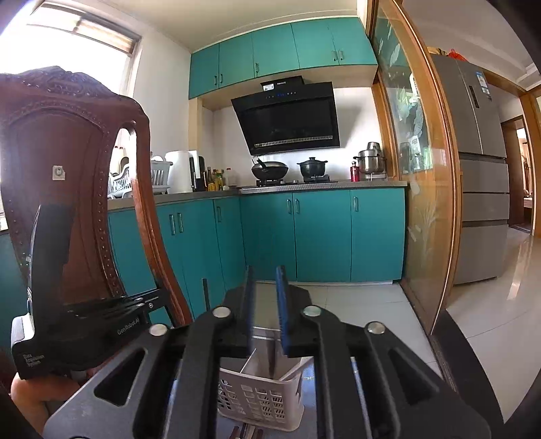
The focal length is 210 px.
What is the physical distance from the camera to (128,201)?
698 mm

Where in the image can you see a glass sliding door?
(423, 203)

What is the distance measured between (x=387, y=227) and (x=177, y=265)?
138.2 cm

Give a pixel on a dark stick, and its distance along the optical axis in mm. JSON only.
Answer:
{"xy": [272, 355], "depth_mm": 243}

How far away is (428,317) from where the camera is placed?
78.8 cm

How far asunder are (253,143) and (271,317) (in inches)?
61.40

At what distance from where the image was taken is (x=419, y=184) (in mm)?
1050

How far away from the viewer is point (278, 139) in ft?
6.18

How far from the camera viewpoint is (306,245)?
1547 mm

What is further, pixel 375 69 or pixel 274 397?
pixel 375 69

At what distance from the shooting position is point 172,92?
4.960 feet

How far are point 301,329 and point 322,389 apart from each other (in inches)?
1.17

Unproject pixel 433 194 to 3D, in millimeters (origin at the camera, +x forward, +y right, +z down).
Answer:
(845, 889, -136)

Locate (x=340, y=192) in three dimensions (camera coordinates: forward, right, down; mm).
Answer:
(1405, 517, -192)

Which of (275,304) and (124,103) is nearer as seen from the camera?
(124,103)

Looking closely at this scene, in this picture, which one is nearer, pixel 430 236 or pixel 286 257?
pixel 430 236

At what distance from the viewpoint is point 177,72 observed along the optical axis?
59.73 inches

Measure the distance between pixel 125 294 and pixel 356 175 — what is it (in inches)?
74.05

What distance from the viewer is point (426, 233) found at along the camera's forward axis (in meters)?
0.95
